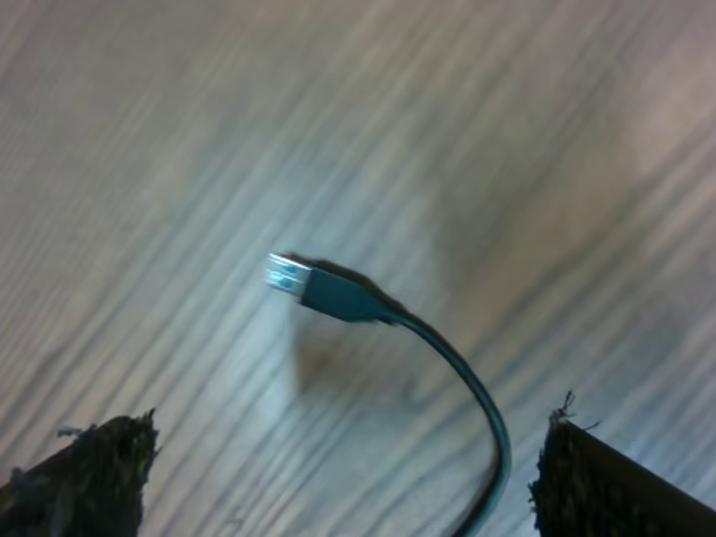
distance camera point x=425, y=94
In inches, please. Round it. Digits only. 7
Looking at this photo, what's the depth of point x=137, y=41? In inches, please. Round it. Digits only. 7
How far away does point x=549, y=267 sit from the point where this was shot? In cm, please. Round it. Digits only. 17
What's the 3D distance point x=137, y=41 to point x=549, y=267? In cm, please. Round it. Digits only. 18
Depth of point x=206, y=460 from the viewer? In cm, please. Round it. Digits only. 19
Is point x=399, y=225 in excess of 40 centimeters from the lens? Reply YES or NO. NO
